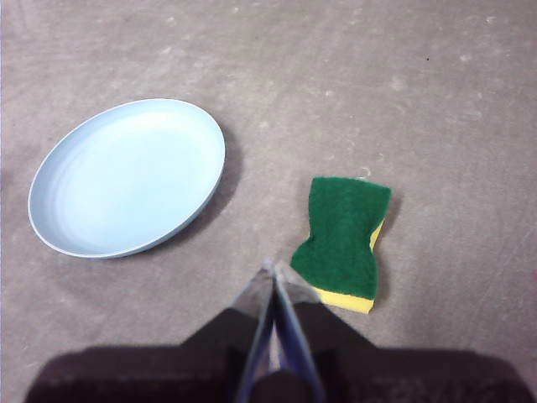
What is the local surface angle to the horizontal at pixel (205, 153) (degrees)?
Around 26 deg
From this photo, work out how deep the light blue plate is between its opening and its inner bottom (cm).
Around 2 cm
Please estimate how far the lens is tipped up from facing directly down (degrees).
Around 36 deg
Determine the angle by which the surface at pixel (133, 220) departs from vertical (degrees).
Around 89 deg
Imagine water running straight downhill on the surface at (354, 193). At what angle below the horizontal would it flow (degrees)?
Around 10 deg
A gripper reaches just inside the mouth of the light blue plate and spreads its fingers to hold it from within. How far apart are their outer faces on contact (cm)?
Around 19 cm
